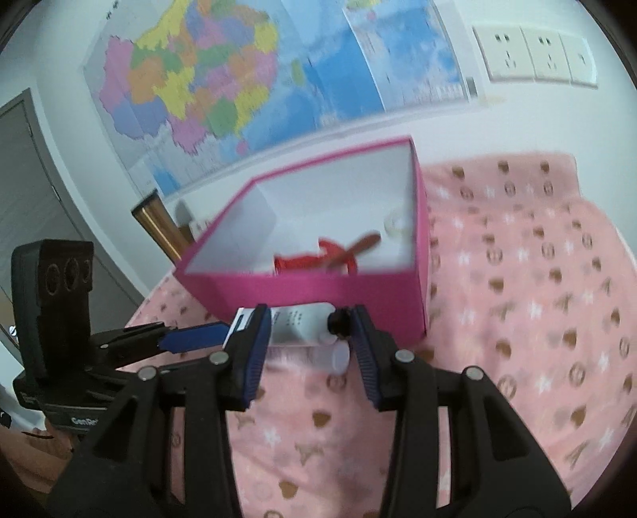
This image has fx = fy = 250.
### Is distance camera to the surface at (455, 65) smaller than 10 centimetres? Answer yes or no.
No.

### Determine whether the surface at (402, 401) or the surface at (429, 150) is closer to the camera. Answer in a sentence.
That's the surface at (402, 401).

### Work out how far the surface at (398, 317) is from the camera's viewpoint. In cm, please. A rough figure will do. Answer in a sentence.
It's about 18 centimetres away.

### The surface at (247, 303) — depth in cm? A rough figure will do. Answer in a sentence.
I'd say 25 centimetres.

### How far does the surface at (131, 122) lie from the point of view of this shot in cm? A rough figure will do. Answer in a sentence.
The camera is 48 centimetres from the surface at (131, 122).

